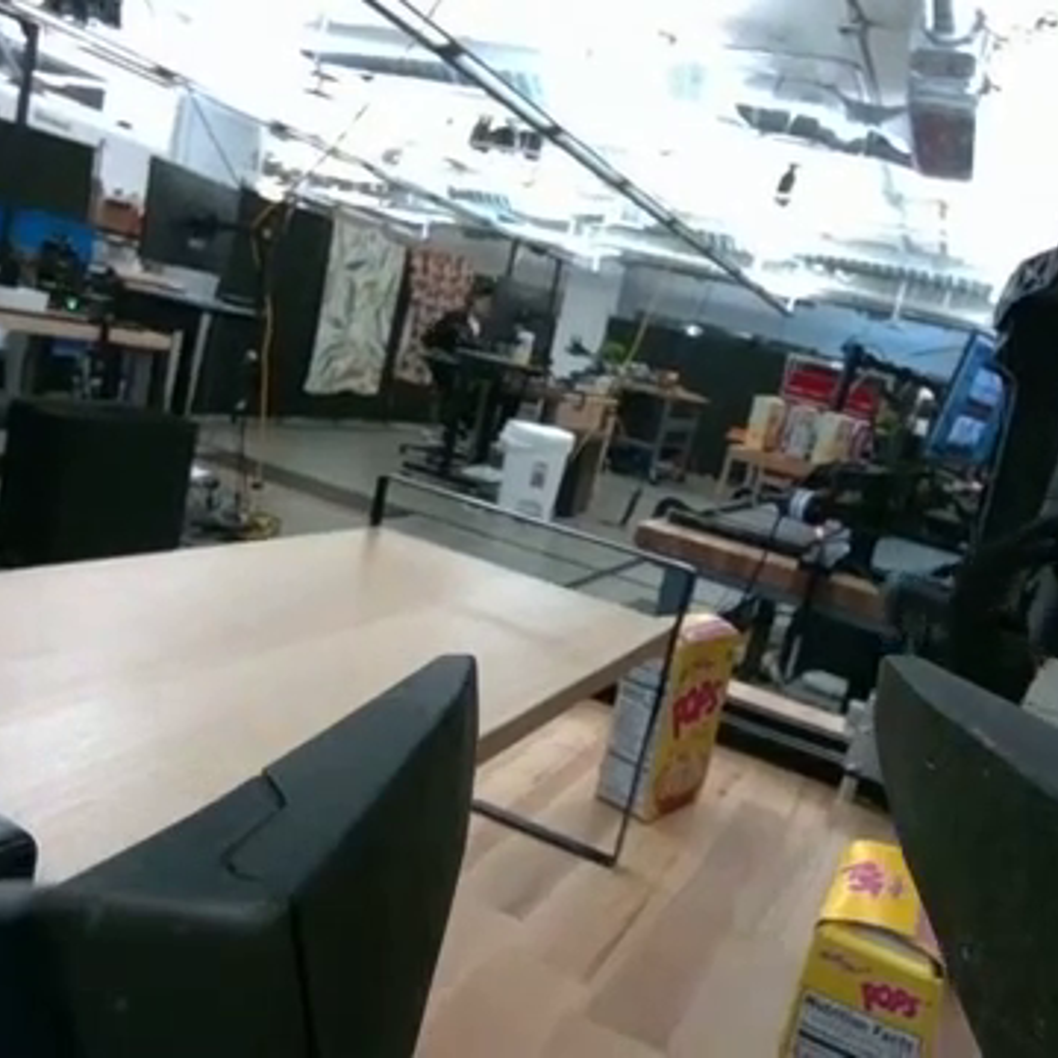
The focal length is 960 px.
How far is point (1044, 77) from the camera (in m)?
3.787
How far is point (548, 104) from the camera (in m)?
4.765
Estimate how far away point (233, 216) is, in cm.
426.7
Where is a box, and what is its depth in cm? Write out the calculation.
Position in the image: (671, 750)
Opposite edges: (640, 818), (691, 616)
Span in the image = √((691 − 640)² + (818 − 616)²) = 208 px
Real span ≈ 13.4 cm
Distance = focal length × real span ÷ span in the image = 960 × 13.4 ÷ 208 = 61.8 cm
